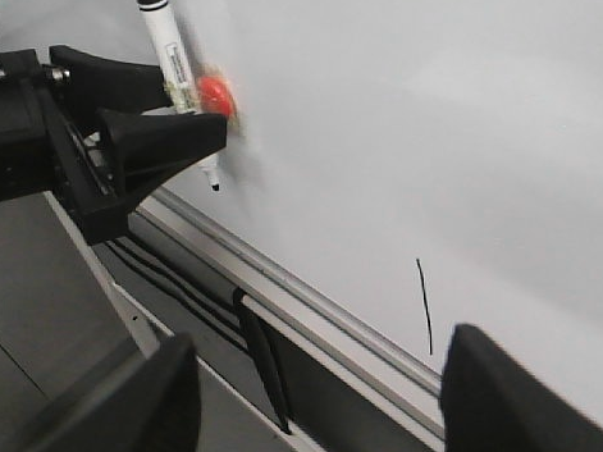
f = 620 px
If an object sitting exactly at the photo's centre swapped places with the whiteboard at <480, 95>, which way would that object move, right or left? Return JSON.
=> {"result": "right"}
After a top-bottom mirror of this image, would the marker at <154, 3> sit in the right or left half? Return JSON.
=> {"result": "left"}
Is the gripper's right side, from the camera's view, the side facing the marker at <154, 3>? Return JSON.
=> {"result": "no"}
